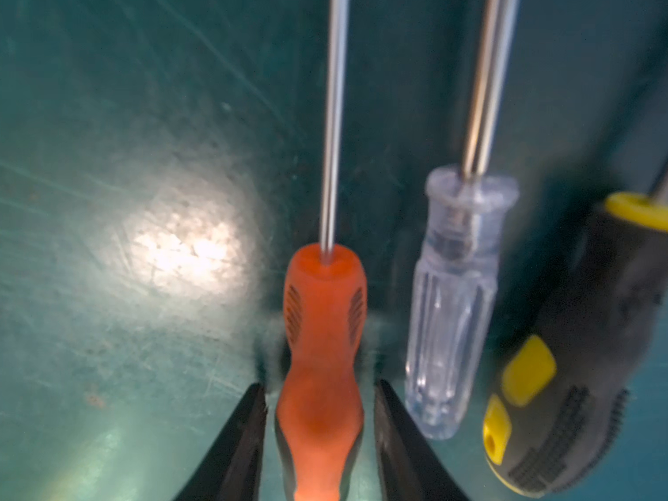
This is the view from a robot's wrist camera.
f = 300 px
(1) The black-and-yellow-handled screwdriver at pixel (x=586, y=377) and the point at (x=202, y=212): distance in centimeters?
Solution: 9.0 centimeters
(2) Camera distance of the point at (x=202, y=212) in centimeters?
Solution: 6.4 centimeters
(3) Does the camera see the point at (x=87, y=144) from a shorter distance than the point at (x=303, y=493)? Return a boolean.
Solution: True
(4) Give me the depth of the point at (x=603, y=430). (in centimeters)
Solution: 7.2 centimeters
(5) Estimate the distance from the camera to the black-and-yellow-handled screwdriver at pixel (x=586, y=377). (in centimeters)
Solution: 6.9 centimeters
(6) I want to know how far the point at (x=496, y=424) is from the camera. (in centimeters)
Solution: 8.5 centimeters
(7) Distance between the point at (x=496, y=424) and the point at (x=603, y=430) please
(in centimeters)
Solution: 2.2 centimeters
